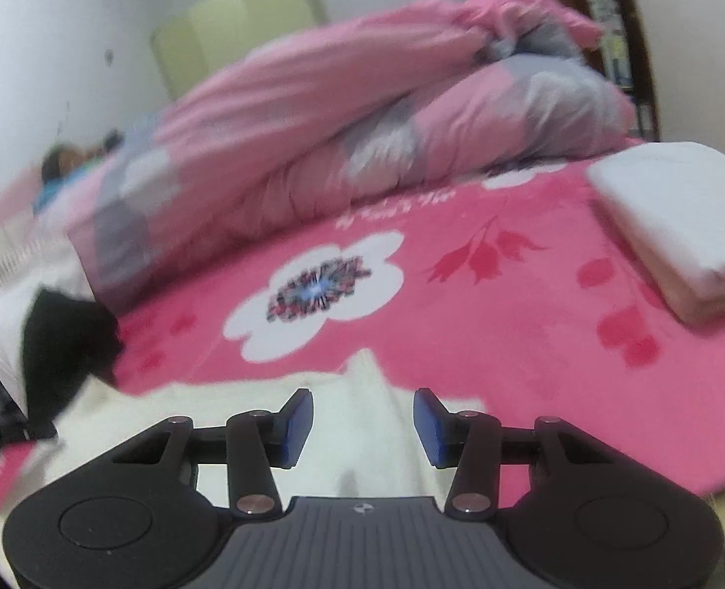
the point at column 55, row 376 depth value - 40.7 centimetres.
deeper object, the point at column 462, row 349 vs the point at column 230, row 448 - The point at column 462, row 349.
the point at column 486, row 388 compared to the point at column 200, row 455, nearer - The point at column 200, row 455.
